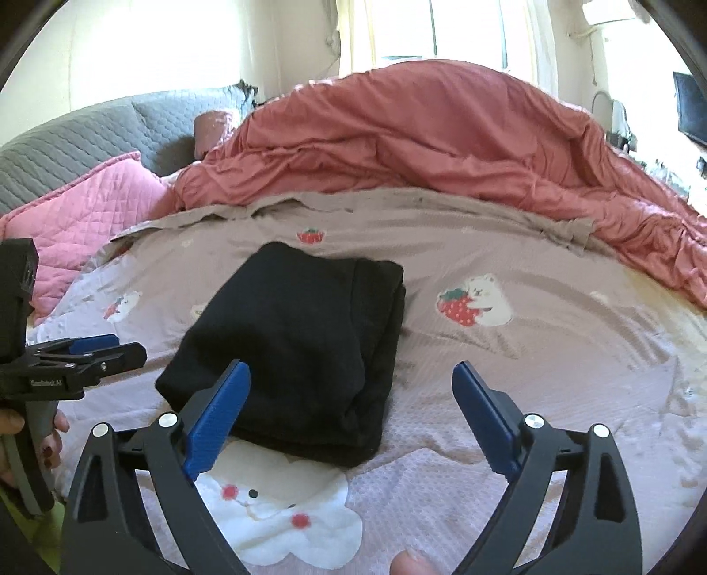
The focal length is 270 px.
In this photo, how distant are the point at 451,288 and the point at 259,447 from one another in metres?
0.277

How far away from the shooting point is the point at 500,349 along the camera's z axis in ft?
0.783

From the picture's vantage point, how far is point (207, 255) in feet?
1.534

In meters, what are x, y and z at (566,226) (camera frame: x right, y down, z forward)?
(0.427, -0.127, 0.401)

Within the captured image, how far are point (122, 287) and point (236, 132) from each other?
584mm

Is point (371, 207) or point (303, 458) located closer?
point (303, 458)

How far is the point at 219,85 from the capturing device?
131.8cm

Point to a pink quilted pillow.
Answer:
(80, 217)

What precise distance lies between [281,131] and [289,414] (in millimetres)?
673

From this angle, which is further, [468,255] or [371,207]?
[371,207]

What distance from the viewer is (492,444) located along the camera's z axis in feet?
0.222

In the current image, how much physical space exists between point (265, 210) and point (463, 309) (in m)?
0.499

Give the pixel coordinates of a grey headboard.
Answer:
(89, 137)

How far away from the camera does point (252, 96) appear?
1.491 metres

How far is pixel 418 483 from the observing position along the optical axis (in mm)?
148

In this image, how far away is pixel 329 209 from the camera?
0.568m

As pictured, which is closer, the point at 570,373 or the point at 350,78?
the point at 570,373

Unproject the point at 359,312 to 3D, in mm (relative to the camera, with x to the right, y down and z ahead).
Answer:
(8, 20, 242)

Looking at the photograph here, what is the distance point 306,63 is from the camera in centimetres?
196.6
